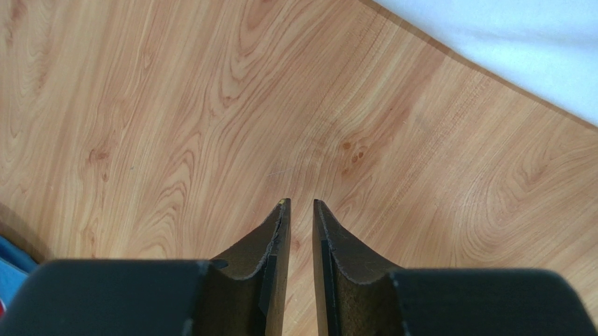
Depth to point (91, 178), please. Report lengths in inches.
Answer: It's 11 in away.
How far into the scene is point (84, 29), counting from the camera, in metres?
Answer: It's about 0.24 m away.
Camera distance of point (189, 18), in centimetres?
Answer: 21 cm.
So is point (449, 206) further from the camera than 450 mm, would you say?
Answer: nope
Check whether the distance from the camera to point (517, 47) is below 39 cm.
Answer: yep
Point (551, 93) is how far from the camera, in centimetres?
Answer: Close to 17 cm.
